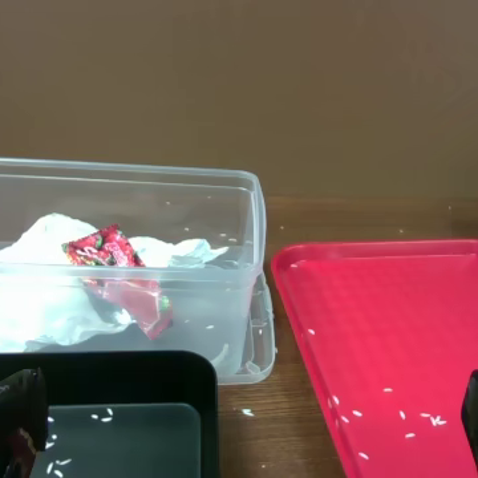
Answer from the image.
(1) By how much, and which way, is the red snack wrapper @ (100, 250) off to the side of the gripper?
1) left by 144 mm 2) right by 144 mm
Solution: 1)
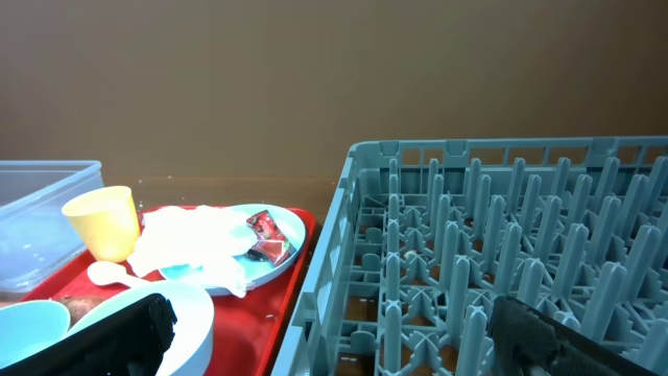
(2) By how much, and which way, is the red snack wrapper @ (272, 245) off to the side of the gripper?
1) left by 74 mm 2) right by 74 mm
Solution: 1)
